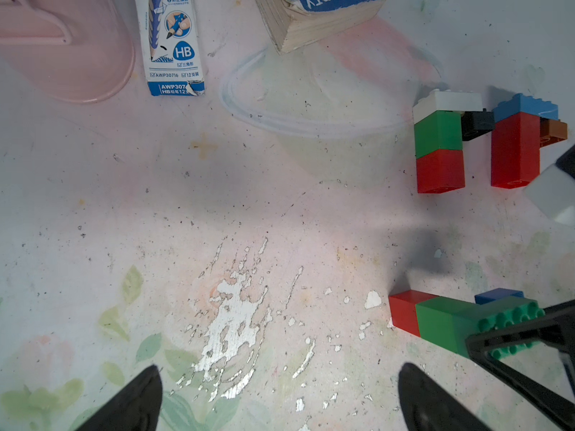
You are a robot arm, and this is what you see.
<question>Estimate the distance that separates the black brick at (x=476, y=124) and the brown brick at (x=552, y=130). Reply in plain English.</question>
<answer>The segment joining the black brick at (x=476, y=124) and the brown brick at (x=552, y=130) has a length of 11.6 centimetres.</answer>
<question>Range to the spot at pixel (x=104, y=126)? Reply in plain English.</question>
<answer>The estimated depth of the spot at pixel (x=104, y=126) from the camera is 21.1 centimetres.</answer>
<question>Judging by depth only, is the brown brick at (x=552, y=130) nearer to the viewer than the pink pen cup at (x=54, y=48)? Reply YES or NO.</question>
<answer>NO.</answer>
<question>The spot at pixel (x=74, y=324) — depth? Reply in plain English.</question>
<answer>The estimated depth of the spot at pixel (x=74, y=324) from the camera is 19.0 centimetres.</answer>
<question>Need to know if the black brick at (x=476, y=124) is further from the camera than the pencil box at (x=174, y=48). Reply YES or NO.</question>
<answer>YES.</answer>
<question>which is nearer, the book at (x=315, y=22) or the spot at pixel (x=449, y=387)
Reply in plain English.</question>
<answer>The nearer to the camera, of the book at (x=315, y=22) and the spot at pixel (x=449, y=387), is the book at (x=315, y=22).</answer>
